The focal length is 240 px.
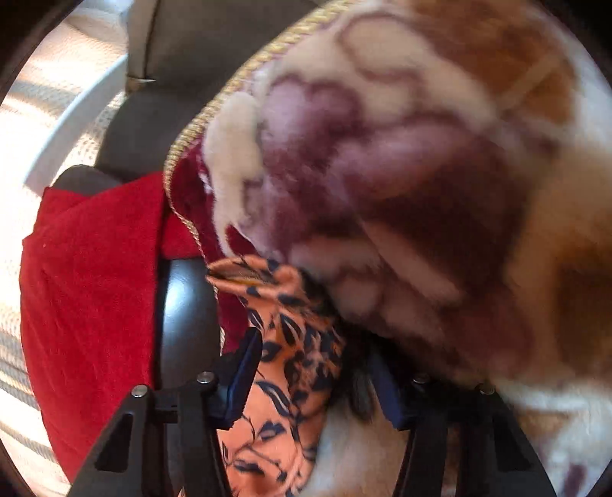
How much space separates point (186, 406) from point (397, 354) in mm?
80

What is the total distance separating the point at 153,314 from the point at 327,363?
22.6cm

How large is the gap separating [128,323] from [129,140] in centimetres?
34.5

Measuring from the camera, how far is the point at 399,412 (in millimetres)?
60

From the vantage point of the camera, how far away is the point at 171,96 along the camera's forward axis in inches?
11.79

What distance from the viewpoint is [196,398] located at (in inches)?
2.34

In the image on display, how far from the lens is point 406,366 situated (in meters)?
0.08

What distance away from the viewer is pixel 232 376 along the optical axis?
74 millimetres

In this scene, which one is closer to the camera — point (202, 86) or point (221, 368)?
point (221, 368)

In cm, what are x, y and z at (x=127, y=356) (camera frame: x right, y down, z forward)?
(-22.4, 11.0, 21.3)

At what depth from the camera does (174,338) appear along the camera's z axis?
22.3 cm

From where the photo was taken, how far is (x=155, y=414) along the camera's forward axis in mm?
55

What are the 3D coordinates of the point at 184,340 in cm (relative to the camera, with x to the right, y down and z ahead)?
(-13.4, 7.8, 22.0)

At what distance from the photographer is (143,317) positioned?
22.1cm

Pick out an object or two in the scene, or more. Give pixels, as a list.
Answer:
- plush blanket [401, 172]

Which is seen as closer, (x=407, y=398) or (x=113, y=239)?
(x=407, y=398)

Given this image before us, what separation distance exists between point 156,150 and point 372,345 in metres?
0.42

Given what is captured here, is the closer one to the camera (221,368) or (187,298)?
(221,368)
